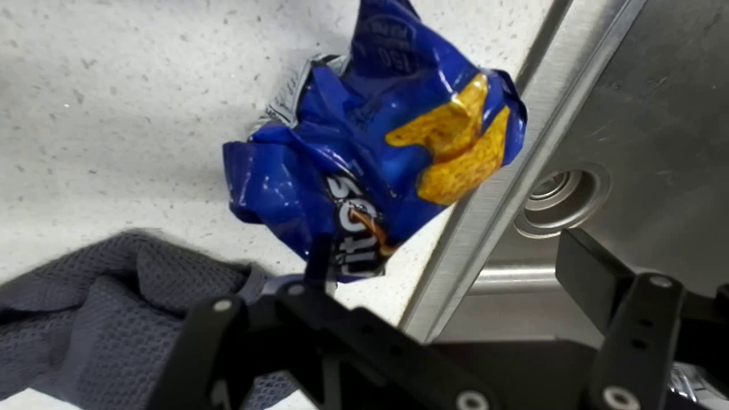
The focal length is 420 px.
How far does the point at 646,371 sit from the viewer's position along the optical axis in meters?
0.077

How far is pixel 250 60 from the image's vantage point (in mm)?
172

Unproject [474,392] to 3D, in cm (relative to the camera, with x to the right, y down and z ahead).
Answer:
(1.8, 3.3, 7.2)

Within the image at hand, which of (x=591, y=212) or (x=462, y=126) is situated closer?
(x=462, y=126)

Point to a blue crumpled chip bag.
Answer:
(378, 136)

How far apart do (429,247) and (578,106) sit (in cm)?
12.9

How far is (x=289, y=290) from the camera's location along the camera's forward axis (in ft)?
0.378

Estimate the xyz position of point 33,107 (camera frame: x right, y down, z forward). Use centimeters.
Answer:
(-13.6, -3.9, 17.0)

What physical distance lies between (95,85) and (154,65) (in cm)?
2.6

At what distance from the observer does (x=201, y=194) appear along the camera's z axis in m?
0.214

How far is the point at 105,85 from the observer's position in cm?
16.9

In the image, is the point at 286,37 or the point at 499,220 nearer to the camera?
the point at 286,37

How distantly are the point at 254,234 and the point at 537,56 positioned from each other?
175mm

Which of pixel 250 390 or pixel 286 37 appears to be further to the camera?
pixel 286 37

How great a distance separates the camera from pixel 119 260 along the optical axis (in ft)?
0.718

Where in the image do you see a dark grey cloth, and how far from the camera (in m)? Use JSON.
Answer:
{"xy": [131, 307], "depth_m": 0.212}

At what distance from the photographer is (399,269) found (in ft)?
1.000

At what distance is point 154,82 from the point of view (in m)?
0.172

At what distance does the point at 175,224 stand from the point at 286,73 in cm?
10.7
